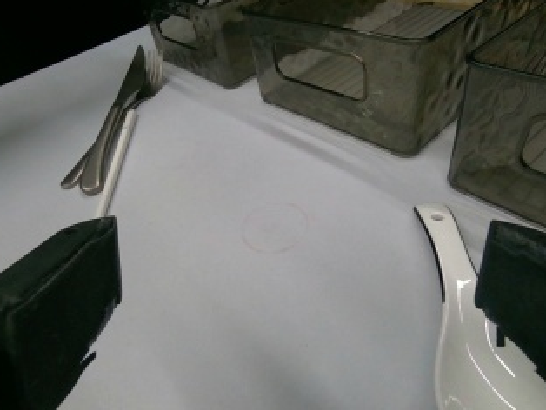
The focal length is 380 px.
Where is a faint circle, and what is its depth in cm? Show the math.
Location: (275, 224)
Edges: (242, 228), (306, 228)
Size in pixels = 306 - 242 = 64 px
Real size ~ 3.9 cm
Distance = focal length * real size / size in pixels = 380 * 3.9 / 64 = 23.2 cm
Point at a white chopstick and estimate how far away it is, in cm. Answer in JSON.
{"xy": [127, 129], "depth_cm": 34.4}
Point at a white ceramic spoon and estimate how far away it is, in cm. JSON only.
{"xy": [487, 379], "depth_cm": 14.4}
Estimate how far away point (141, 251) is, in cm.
23.2
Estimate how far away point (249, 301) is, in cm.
19.1
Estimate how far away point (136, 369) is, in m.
0.177
